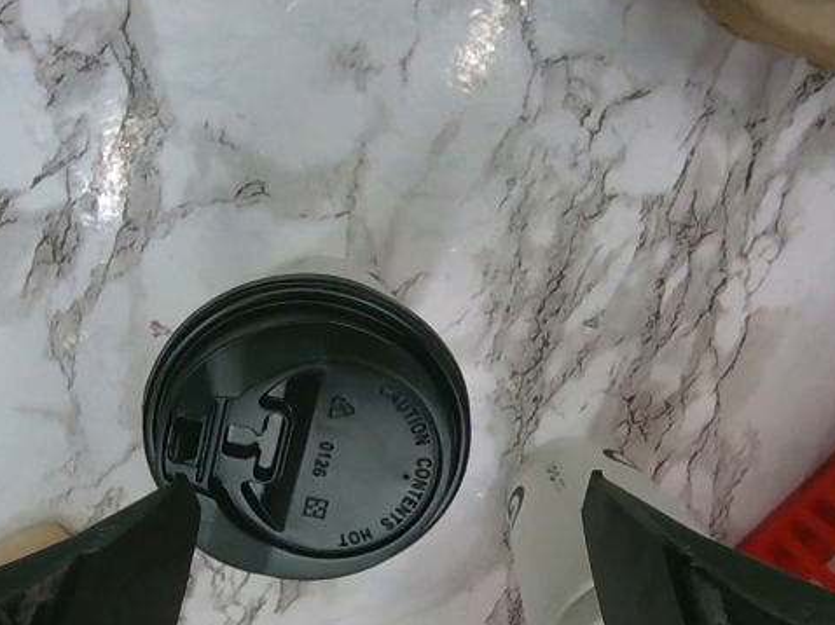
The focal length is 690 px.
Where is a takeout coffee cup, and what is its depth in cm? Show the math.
Pixel: (310, 426)
Opposite edges: (222, 294), (394, 555)
Size in pixels = sqrt((394 - 222)^2 + (555 - 294)^2) = 313 px
True size ≈ 8.6 cm
Distance from the camera = focal length * true size / size in pixels = 690 * 8.6 / 313 = 19.0 cm
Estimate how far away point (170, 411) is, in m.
0.170
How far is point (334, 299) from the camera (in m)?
0.173
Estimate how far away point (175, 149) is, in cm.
25.7
